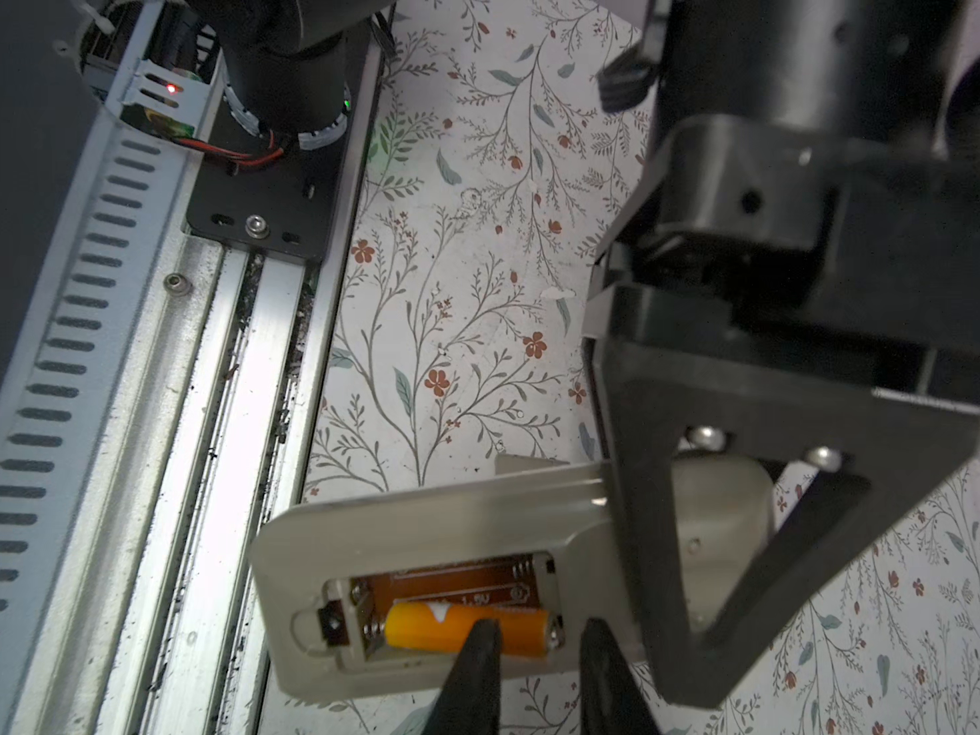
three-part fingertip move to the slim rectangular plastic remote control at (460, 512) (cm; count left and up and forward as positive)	(1.7, 1.8, 1.8)
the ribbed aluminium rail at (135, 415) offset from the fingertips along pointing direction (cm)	13.4
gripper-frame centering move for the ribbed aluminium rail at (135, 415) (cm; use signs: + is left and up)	(20.0, -2.4)
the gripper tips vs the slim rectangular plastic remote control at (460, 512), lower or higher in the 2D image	lower
